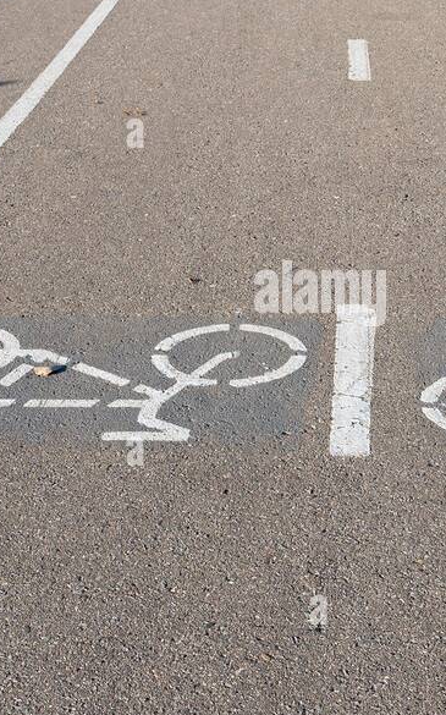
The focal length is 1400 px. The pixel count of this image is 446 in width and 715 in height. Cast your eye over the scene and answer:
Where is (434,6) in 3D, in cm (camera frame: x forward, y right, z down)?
(1247, 190, -316)

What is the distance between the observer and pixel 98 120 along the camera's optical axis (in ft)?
30.0

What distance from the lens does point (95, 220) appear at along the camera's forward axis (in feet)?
24.1

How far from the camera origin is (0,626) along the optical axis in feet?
13.3

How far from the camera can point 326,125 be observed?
894 cm

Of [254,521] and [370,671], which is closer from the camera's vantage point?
[370,671]

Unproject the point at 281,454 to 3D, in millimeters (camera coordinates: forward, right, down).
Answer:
(4968, 209, 343)

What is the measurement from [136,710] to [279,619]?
0.55m

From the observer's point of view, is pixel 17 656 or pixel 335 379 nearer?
pixel 17 656

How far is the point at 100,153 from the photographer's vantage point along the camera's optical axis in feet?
27.8

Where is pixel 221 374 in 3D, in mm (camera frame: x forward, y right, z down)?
(5580, -3, 68)

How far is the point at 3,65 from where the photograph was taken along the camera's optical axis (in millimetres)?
10700

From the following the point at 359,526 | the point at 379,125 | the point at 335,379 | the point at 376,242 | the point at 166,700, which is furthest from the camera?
the point at 379,125

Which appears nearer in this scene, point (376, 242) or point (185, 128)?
point (376, 242)

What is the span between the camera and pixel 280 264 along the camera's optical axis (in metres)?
6.66

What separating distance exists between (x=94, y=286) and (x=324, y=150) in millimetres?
2422

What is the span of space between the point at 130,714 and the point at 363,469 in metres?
1.46

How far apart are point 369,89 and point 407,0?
340cm

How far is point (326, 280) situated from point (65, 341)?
1.28 meters

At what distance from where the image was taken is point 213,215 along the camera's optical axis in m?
7.36

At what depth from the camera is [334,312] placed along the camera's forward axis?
6.12 meters

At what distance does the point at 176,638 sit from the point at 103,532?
641 millimetres

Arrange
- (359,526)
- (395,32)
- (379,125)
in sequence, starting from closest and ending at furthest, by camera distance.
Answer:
(359,526) < (379,125) < (395,32)
